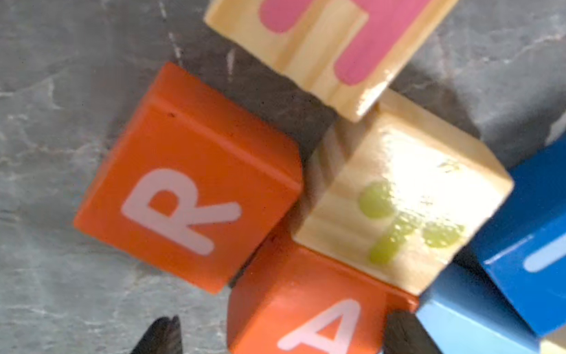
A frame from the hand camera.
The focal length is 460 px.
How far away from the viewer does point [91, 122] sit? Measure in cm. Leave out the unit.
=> 8.8
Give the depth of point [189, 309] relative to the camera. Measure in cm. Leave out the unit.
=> 11.8
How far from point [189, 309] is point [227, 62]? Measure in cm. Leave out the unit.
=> 6.1
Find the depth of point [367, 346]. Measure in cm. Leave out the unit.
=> 10.2
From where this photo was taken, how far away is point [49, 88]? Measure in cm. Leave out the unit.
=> 8.4
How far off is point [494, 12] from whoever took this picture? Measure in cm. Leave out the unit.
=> 8.0
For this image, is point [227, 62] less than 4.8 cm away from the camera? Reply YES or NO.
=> NO
